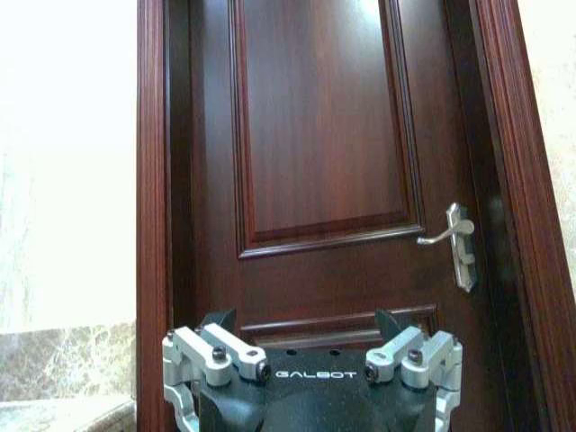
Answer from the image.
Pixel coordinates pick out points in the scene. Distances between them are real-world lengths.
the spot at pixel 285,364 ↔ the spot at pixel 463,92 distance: 70.5 cm.
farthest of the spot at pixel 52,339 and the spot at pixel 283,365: The spot at pixel 52,339.
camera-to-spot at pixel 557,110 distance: 54.5 cm.
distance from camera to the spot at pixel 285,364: 13.1 cm.
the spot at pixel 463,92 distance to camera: 65.6 cm.
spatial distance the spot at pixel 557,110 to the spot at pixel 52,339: 107.6 cm.
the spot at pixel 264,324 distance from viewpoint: 67.5 cm.
